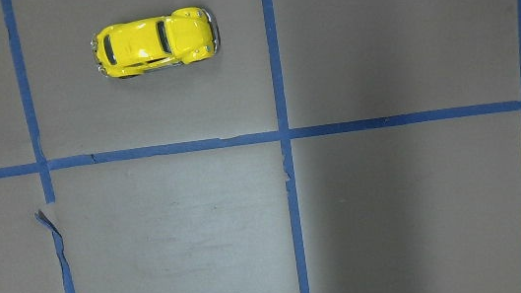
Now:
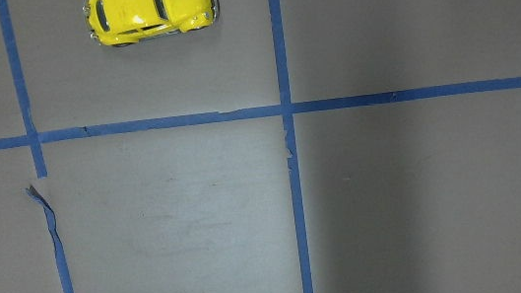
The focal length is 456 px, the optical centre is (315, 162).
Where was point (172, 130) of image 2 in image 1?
[175, 156]
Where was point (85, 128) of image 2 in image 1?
[92, 155]
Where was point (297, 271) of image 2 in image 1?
[297, 290]
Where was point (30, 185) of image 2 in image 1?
[38, 211]
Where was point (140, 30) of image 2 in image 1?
[145, 63]
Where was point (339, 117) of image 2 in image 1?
[334, 142]
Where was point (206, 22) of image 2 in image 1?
[207, 54]
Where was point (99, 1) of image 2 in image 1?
[107, 36]
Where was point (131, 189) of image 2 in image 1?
[136, 213]
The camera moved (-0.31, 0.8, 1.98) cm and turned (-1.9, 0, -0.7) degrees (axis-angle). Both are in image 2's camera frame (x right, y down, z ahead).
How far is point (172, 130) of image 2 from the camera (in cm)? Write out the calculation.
In image 1: (175, 156)
Lens distortion: small
Corrected for the turn = (175, 156) rotated by (1.9, 0, 0.7) degrees = (175, 139)
Shift in y = 139 - 130 = 9 px, too small to triangulate
Depth ≈ 43.2 cm
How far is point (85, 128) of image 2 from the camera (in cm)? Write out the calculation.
In image 1: (92, 155)
Lens distortion: small
Corrected for the turn = (92, 155) rotated by (1.9, 0, 0.7) degrees = (92, 137)
Shift in y = 137 - 128 = 9 px, too small to triangulate
Depth ≈ 43.0 cm
